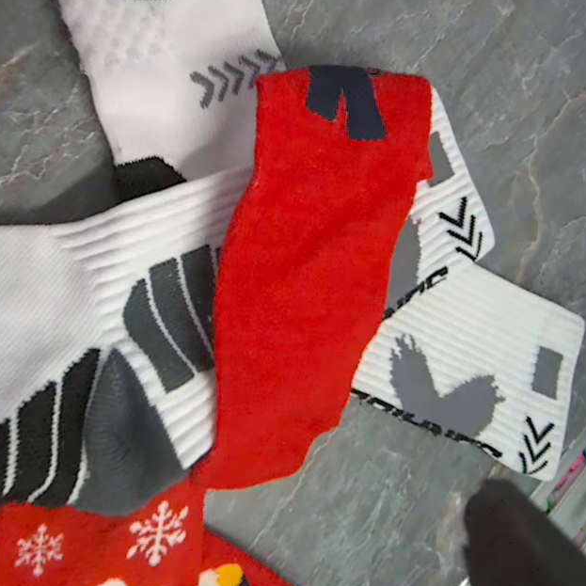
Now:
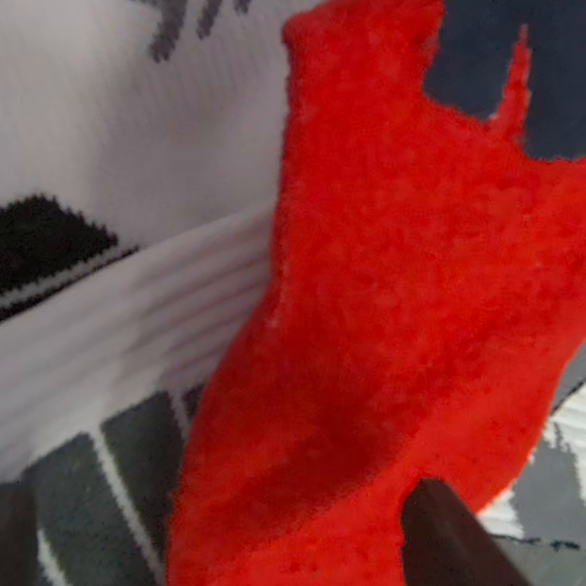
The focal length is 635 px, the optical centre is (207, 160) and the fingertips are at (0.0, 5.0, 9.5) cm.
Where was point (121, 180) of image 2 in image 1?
[189, 154]
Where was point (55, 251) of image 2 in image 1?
[161, 180]
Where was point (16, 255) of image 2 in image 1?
[145, 179]
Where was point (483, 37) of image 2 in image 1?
[327, 91]
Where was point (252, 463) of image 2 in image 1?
[247, 257]
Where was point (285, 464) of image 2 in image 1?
[261, 259]
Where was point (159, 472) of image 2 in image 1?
[204, 283]
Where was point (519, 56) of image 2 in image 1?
[342, 99]
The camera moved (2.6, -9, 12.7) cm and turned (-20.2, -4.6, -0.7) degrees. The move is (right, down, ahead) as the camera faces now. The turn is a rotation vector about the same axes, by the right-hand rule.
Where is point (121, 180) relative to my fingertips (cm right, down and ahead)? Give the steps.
Same point in image 1: (189, 154)
Lens distortion: small
Without the rotation = (189, 154) rotated by (20.2, 4.6, 0.7) degrees = (243, -81)
Disparity in y = -81 - 180 = -261 px
Pixels from centre = -81 - 160 = -241 px
Depth = (focal length × move down - pixels from centre × move ahead) / disparity = (635 × (-9) - (-241) × 12.7) / (-261) = (-5715 - (-3060.7)) / (-261) = -2654.3 / (-261) = 10.2 cm
Right of the camera = (x - centre x) × depth / focal length = (121 - 207) × 10.2 / 635 = -1.4 cm
Down from the camera = (y - centre y) × depth / focal length = (180 - 160) × 10.2 / 635 = 0.3 cm
From the fingertips = (right, down, depth) - fingertips = (-1.4, 0.3, 10.2) - (0.0, 5.0, 9.5) = (-1.4, -4.7, 0.7) cm
Would closing now pinch that exact spot? no
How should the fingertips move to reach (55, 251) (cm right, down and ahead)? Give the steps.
Same point in image 1: (161, 180)
Lens distortion: small
Without the rotation = (161, 180) rotated by (20.2, 4.6, 0.7) degrees = (213, -51)
Disparity in y = -51 - 251 = -302 px
Pixels from centre = -51 - 160 = -211 px
Depth = (focal length × move down - pixels from centre × move ahead) / disparity = (635 × (-9) - (-211) × 12.7) / (-302) = (-5715 - (-2679.7)) / (-302) = -3035.3 / (-302) = 10.1 cm
Right of the camera = (x - centre x) × depth / focal length = (55 - 207) × 10.1 / 635 = -2.4 cm
Down from the camera = (y - centre y) × depth / focal length = (251 - 160) × 10.1 / 635 = 1.4 cm
From the fingertips = (right, down, depth) - fingertips = (-2.4, 1.4, 10.1) - (0.0, 5.0, 9.5) = (-2.4, -3.6, 0.6) cm
Would closing now pinch that exact spot? no
